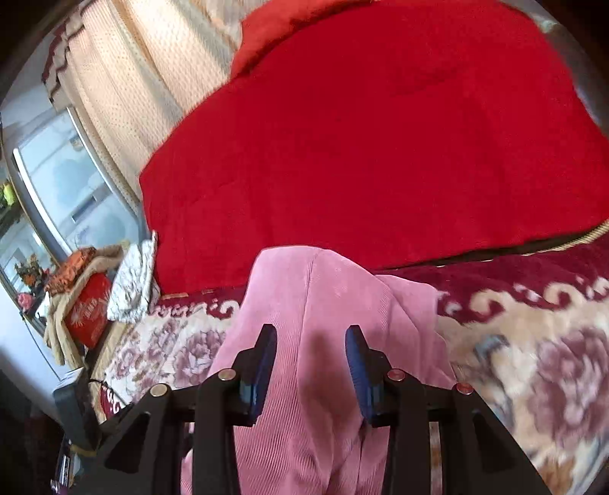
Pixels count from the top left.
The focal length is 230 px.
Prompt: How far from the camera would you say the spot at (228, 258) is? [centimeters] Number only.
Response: 51.7

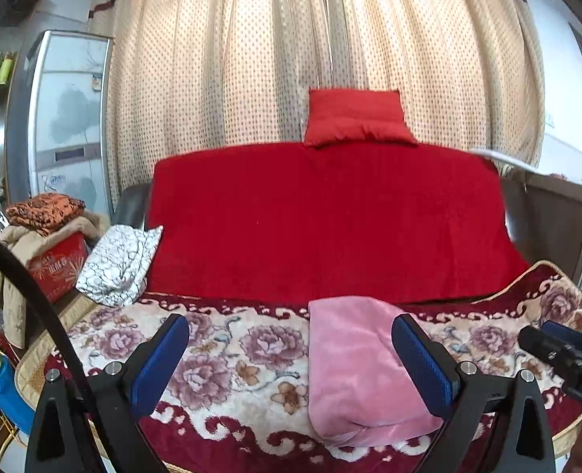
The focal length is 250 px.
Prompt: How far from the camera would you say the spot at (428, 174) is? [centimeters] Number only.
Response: 70.4

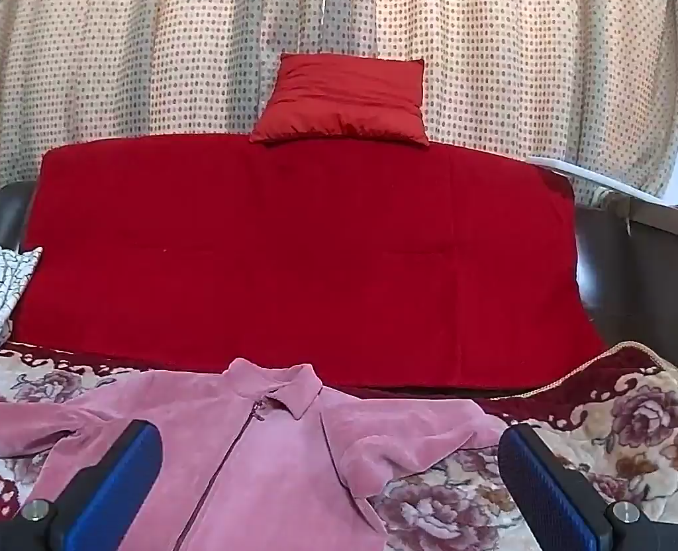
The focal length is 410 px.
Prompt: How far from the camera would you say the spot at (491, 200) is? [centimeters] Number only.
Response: 83.7

